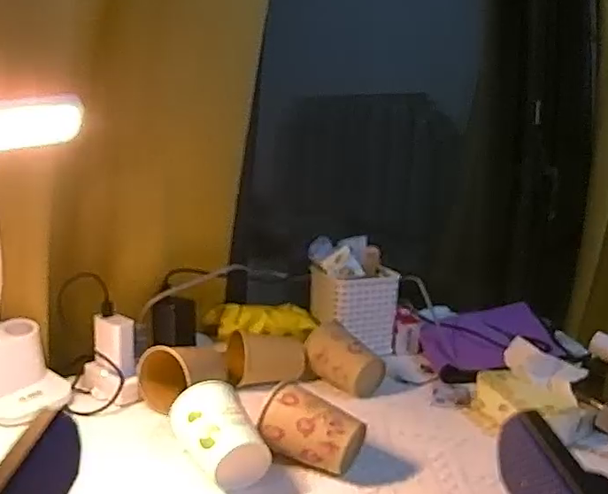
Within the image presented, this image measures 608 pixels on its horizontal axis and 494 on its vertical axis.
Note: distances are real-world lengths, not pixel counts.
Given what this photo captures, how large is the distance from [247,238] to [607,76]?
0.95m

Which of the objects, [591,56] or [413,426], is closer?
[413,426]

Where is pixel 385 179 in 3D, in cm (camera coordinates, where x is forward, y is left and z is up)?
(112.3, -17.1, 14.2)

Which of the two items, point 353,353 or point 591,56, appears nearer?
point 353,353

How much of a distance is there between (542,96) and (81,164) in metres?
1.09

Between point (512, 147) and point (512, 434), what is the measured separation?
131.5cm

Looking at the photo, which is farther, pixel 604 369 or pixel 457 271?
pixel 457 271

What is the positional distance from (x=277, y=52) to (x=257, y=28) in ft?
1.07

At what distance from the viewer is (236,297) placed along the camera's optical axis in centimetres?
74.7

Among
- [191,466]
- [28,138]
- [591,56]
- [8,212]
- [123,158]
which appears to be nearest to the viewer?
[28,138]

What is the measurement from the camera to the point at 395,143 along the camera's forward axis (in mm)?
1124

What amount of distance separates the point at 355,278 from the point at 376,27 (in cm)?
66.7

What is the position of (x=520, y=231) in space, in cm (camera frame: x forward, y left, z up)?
(124.8, -52.9, 4.1)

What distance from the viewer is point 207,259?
0.68 metres

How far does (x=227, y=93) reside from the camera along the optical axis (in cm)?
62.0

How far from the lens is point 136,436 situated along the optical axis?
19.29 inches

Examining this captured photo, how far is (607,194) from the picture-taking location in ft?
3.72

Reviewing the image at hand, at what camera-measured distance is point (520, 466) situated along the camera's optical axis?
0.10 metres

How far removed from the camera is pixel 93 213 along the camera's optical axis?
0.59 meters

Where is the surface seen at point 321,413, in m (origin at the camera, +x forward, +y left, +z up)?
(0.456, -0.016, -0.145)

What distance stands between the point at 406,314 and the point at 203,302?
0.948 feet

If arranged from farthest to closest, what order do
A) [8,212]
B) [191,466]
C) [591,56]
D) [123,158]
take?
[591,56], [123,158], [8,212], [191,466]

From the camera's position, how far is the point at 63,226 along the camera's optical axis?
55.9 cm
